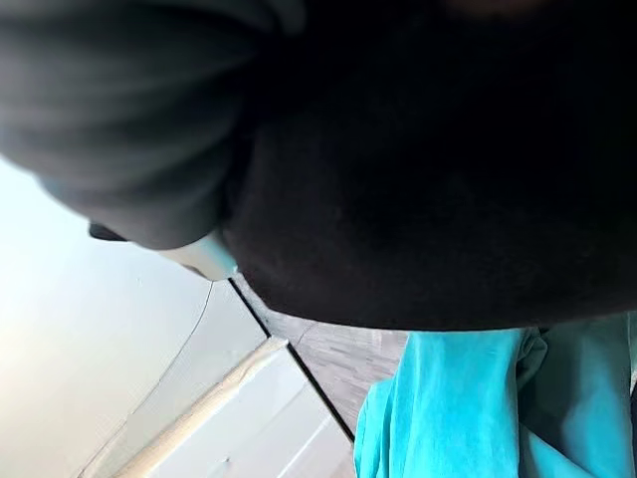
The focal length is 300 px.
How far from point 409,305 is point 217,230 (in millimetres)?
70

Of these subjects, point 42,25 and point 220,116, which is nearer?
point 42,25

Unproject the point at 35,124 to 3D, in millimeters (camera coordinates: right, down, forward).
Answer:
(-64, -29, 69)

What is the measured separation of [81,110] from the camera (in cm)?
6.8

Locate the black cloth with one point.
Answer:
(428,200)

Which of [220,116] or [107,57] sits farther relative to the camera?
[220,116]

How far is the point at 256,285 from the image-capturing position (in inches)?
4.46

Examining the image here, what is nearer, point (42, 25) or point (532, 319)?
point (42, 25)

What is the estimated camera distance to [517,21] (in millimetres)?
102

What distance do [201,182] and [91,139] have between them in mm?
29

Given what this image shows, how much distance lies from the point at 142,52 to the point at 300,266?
67 mm

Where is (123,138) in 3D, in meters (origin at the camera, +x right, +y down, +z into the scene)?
(-0.046, -0.028, 0.075)

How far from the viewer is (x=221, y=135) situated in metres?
0.088

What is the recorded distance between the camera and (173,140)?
0.080m

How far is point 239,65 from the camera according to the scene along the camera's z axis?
0.076m

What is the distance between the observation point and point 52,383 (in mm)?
1278

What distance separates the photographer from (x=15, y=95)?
0.211ft

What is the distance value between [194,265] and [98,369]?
1.653m
